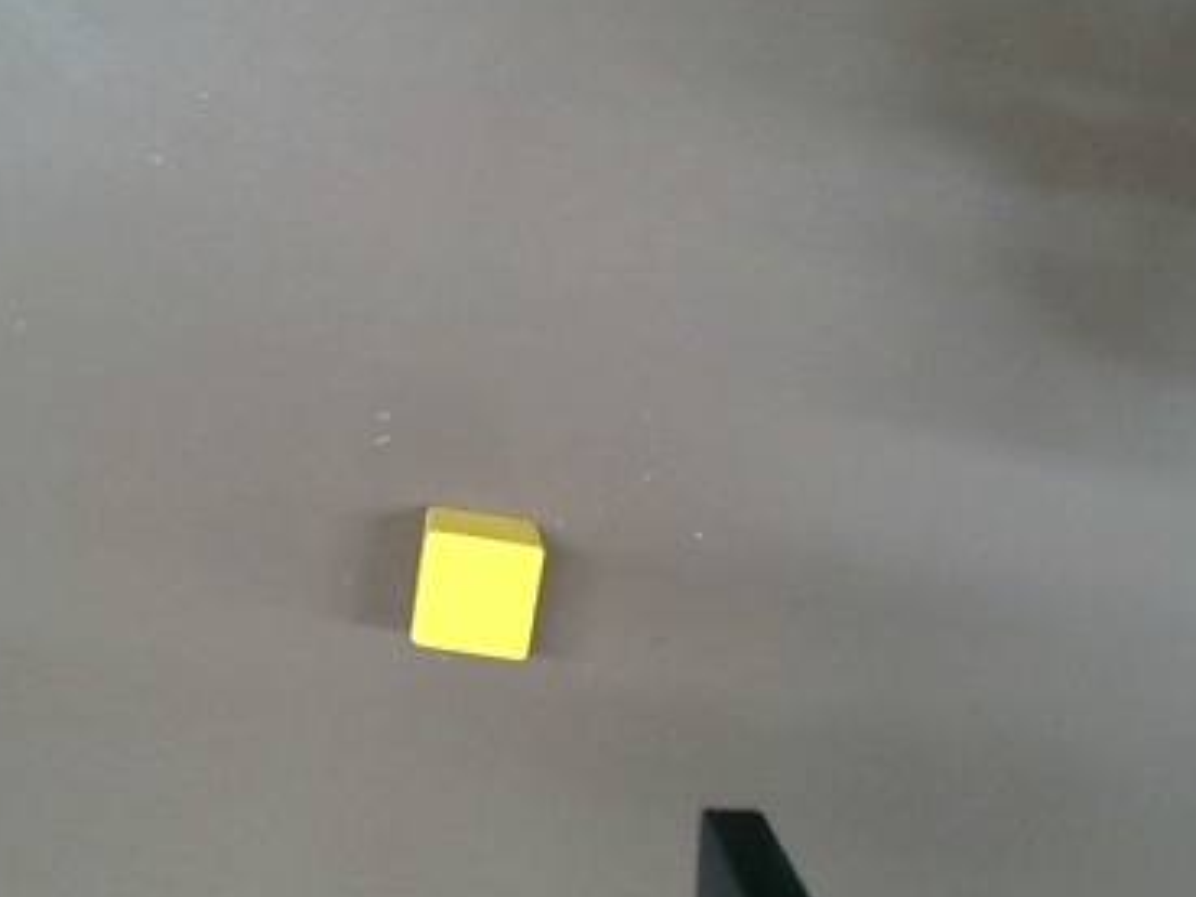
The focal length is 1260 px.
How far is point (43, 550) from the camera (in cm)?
56.9
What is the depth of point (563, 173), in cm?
54.4
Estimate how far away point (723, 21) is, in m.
0.54
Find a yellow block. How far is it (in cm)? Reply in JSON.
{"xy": [476, 580], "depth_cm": 51.9}
